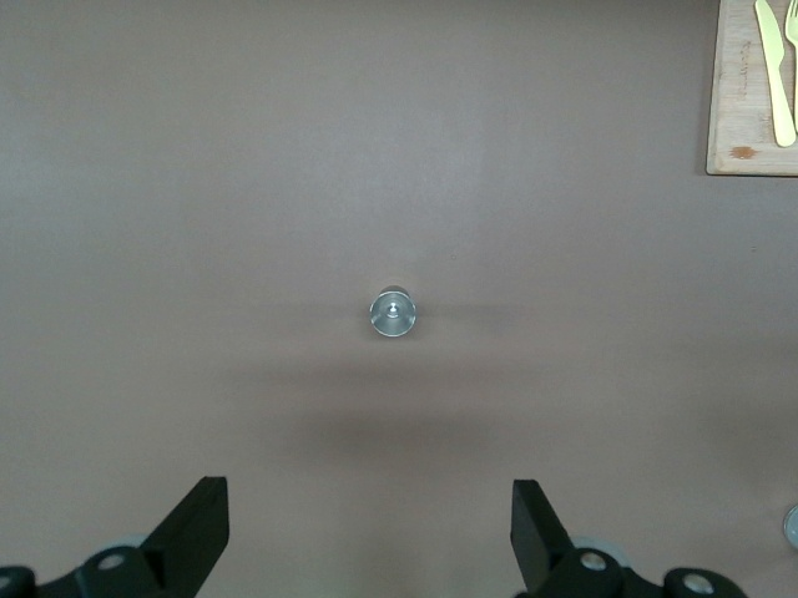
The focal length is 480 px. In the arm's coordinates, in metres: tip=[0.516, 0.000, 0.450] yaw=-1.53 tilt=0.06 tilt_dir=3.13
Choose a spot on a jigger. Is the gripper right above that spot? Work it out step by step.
Jigger: pixel (392, 314)
Spot straight below the gripper: (396, 302)
Error right in the picture ≈ -0.006 m
Error up in the picture ≈ -0.015 m
Picture right, in the arm's axes = (cos(yaw), sin(yaw)) = (cos(-1.53), sin(-1.53)) = (0.041, -0.999)
Picture up, in the arm's axes = (-sin(yaw), cos(yaw)) = (0.999, 0.041)
Move = error right × picture right + error up × picture up = -0.006 × (0.041, -0.999) + (-0.015) × (0.999, 0.041) = (-0.015, 0.005) m
Goal = tip + move = (0.516, 0.000) + (-0.015, 0.005) = (0.501, 0.005) m
Distance to move = √((-0.015)² + 0.005²) = 0.016 m
Lined up (within 0.02 m)? 0.016 < 0.02, so yes
